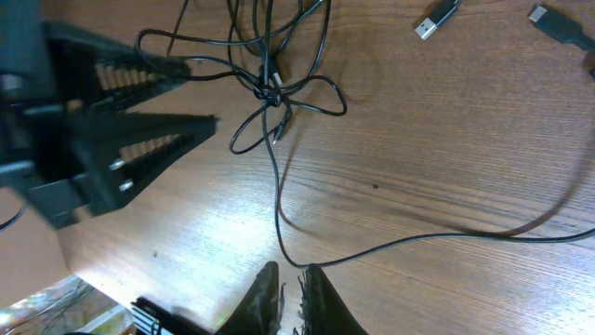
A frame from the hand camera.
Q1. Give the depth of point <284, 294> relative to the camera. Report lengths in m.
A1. roughly 0.401 metres

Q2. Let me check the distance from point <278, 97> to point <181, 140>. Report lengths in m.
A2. roughly 0.156 metres

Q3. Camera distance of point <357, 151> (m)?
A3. roughly 0.295 metres

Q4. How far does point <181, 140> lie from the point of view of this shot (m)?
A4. roughly 0.188 metres

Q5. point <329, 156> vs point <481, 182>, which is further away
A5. point <329, 156>

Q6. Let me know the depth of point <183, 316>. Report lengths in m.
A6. roughly 0.556 metres

